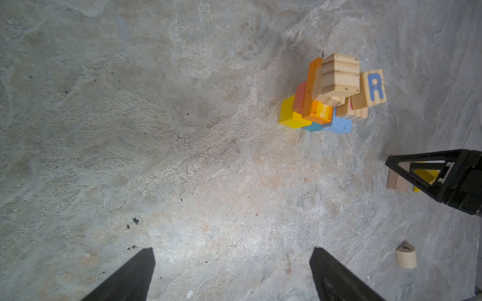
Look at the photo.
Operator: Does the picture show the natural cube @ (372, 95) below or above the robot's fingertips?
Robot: Above
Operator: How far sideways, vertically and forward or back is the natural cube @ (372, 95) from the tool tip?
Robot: Right by 13.2 cm, up by 6.8 cm, forward by 10.2 cm
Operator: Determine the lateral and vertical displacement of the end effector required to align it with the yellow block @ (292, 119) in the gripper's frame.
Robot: Right by 7.5 cm, up by 3.7 cm
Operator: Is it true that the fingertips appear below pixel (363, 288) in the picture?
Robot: No
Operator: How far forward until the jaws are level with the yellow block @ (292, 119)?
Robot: 14.3 cm
